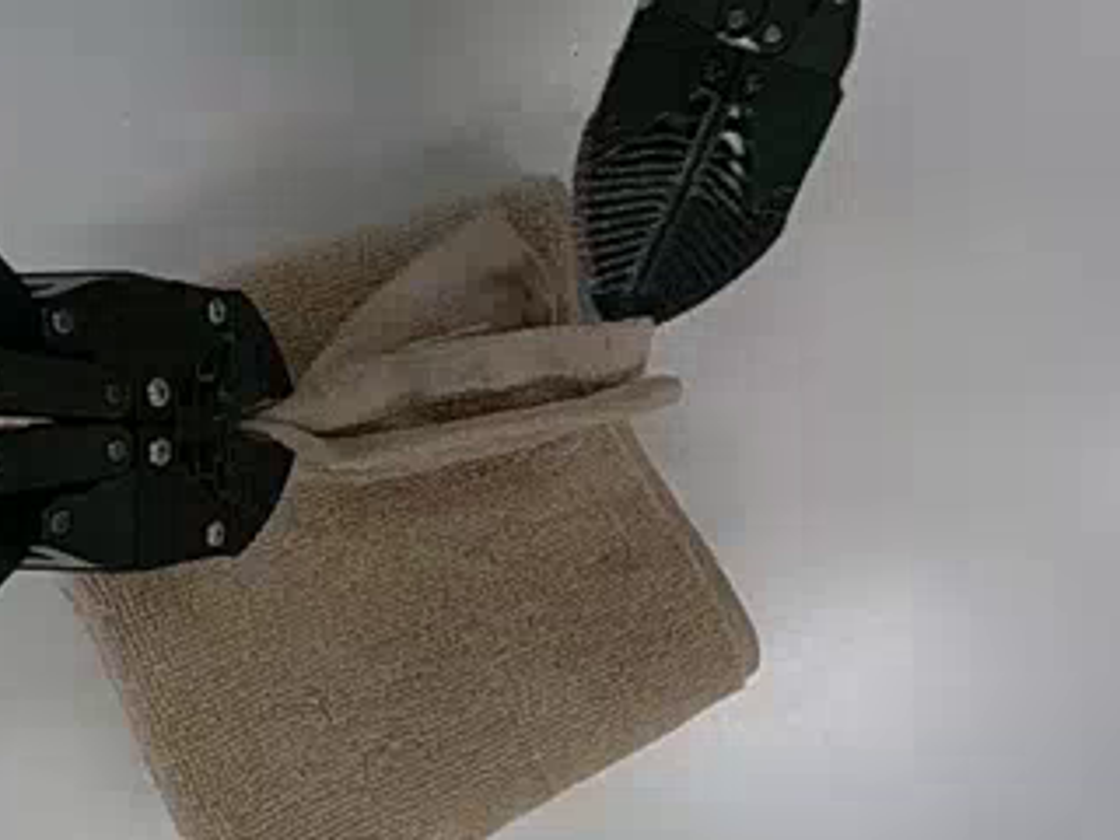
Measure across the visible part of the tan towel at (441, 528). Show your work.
True size ~ 18.5 cm
Edge pixels: (95, 639), (645, 463)
Apparent size = sqrt((645 - 95)**2 + (639 - 463)**2) = 577 px
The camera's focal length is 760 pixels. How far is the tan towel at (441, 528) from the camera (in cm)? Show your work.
Distance = focal length * true size / apparent size = 760 * 18.5 / 577 = 24.4 cm
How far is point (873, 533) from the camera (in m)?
0.332
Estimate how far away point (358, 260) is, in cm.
24.6
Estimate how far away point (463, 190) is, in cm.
26.3
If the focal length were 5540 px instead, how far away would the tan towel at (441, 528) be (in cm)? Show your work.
Distance = focal length * true size / apparent size = 5540 * 18.5 / 577 = 177.6 cm
